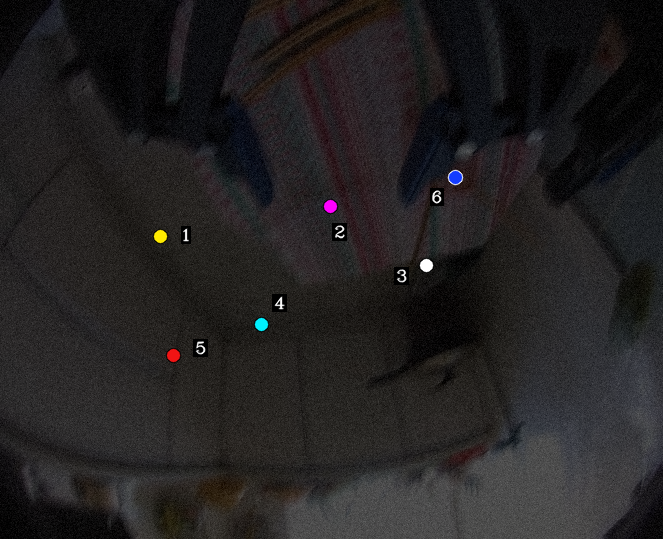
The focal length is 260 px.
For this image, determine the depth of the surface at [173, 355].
75.2 centimetres

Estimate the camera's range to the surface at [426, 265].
82.0 centimetres

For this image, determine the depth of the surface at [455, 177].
29.5 centimetres

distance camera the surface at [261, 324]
124.6 centimetres

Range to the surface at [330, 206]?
40.2 centimetres

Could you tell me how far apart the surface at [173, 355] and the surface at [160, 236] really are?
42.6 centimetres

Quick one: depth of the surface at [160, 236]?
72.0 centimetres

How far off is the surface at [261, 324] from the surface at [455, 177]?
116.8 centimetres

